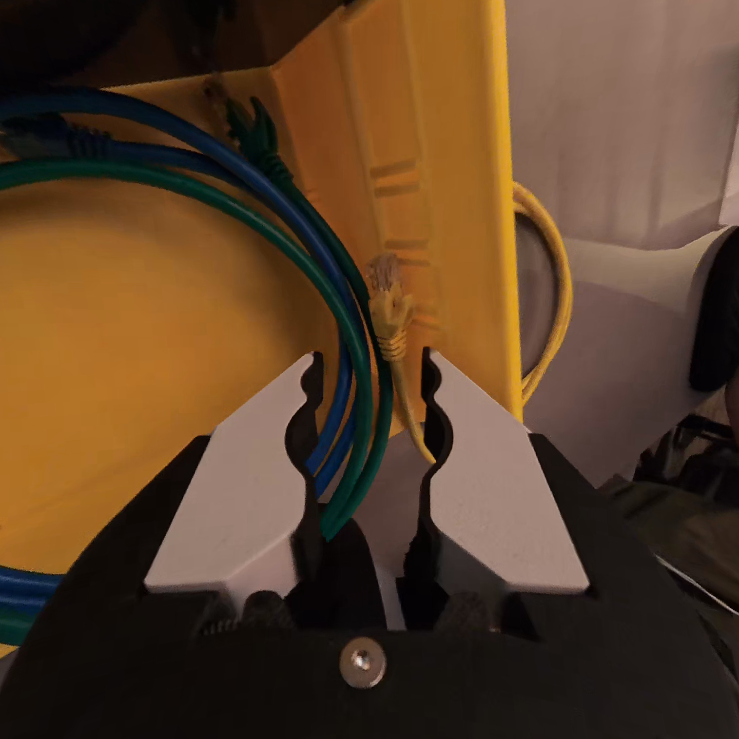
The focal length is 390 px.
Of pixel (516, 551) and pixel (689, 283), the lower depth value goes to pixel (516, 551).
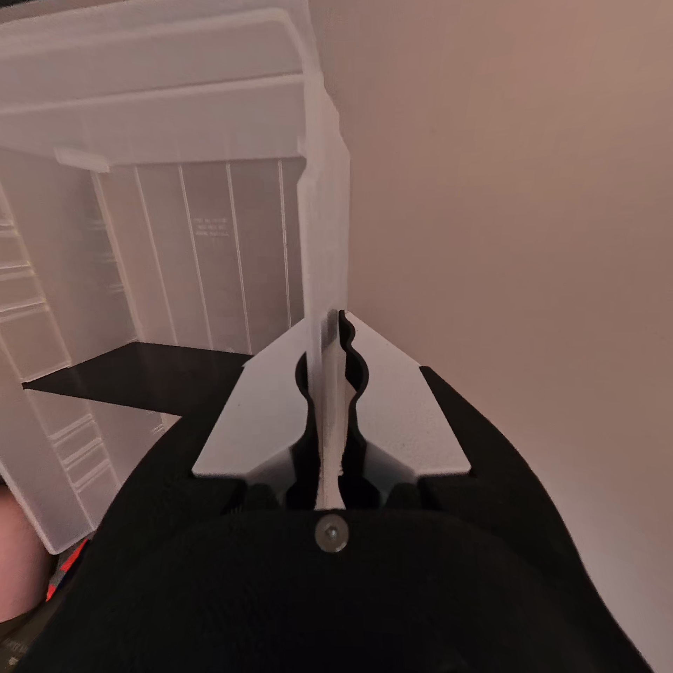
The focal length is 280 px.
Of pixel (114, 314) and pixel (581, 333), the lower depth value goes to pixel (581, 333).
